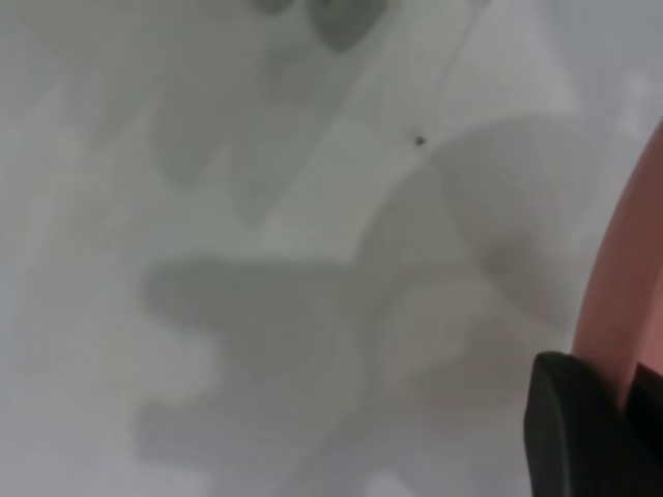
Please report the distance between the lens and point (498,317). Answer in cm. 31.5 cm
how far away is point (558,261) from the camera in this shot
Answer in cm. 32.2 cm
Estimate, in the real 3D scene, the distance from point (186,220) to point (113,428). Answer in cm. 9.7 cm
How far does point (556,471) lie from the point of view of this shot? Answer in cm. 11.1 cm
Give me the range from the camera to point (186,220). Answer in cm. 29.0 cm
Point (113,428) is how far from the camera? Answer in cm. 28.1 cm
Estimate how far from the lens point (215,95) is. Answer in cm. 29.3 cm
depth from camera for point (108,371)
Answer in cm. 28.2 cm
